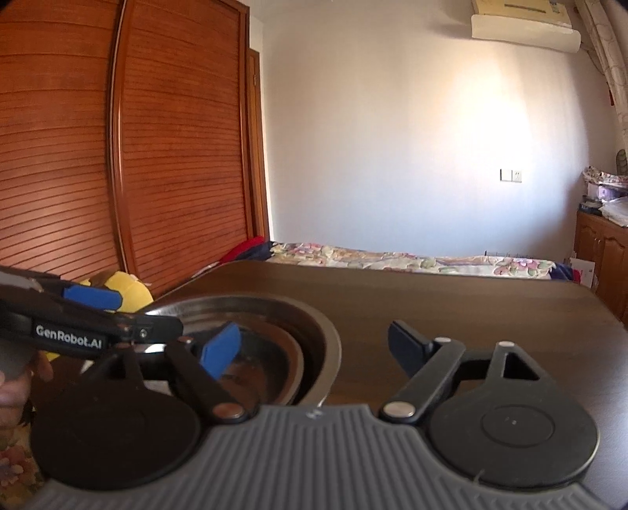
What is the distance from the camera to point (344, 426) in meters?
0.049

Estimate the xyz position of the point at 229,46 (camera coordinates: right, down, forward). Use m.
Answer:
(-0.427, -1.029, 1.095)

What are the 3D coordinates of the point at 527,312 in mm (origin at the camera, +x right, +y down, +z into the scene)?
(272, 71, 299)

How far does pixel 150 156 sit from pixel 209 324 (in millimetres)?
890

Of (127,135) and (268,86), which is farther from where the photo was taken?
(268,86)

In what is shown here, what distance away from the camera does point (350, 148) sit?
6.854 ft

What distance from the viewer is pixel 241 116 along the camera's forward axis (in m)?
1.264

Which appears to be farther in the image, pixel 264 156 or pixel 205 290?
pixel 264 156

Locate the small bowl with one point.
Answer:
(290, 361)

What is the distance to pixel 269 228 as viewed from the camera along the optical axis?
2556mm

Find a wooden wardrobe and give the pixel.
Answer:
[117,157]

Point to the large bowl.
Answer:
[322,337]

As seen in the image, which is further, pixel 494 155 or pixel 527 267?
pixel 494 155

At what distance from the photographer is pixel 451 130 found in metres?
1.756

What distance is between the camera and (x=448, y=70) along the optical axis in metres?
1.620

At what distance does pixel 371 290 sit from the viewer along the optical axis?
16.27 inches

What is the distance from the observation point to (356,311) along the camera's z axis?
0.357 metres

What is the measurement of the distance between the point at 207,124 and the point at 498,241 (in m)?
1.979

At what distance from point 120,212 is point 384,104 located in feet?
6.134

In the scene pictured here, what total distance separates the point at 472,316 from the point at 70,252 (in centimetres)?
98.4
